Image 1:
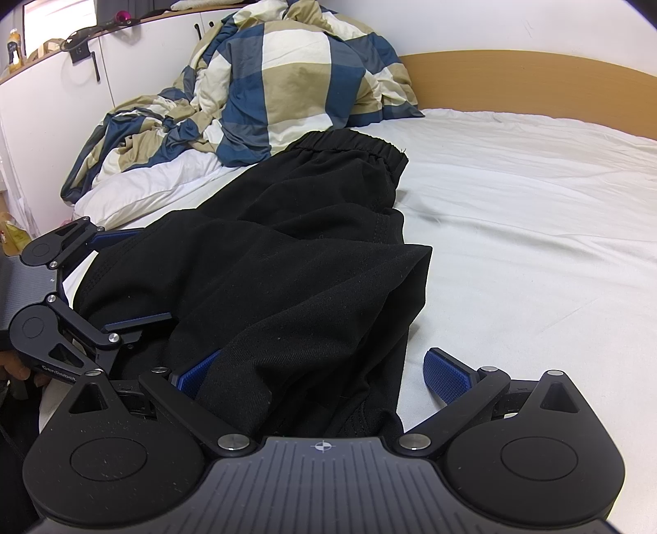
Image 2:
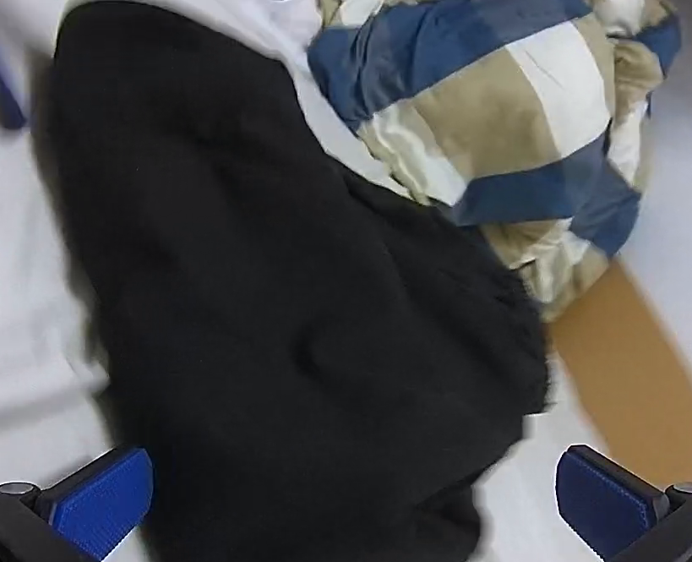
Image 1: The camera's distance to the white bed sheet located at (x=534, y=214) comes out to 29 centimetres.
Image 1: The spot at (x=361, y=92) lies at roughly 84 centimetres from the camera.
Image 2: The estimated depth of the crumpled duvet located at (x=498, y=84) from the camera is 89 centimetres.
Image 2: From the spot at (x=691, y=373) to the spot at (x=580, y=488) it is 113 centimetres.
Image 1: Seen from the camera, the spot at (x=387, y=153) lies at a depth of 27 centimetres.
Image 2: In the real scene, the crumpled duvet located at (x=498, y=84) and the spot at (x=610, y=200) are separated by 41 centimetres, point to point.
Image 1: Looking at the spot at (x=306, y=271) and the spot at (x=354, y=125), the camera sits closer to the spot at (x=306, y=271).
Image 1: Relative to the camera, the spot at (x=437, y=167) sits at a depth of 46 centimetres.
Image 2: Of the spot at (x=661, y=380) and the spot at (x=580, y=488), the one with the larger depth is the spot at (x=661, y=380).
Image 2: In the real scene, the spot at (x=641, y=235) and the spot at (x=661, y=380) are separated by 32 centimetres, point to point.
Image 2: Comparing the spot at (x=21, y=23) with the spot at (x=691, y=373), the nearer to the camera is the spot at (x=21, y=23).
